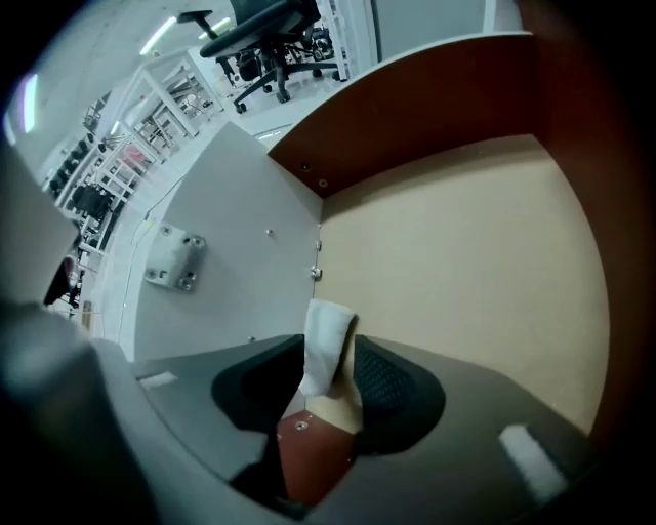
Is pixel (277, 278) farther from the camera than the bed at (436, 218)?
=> can't see any bed
What is the true 3D distance from pixel (295, 283) to pixel (433, 136)?
=> 19.9 centimeters
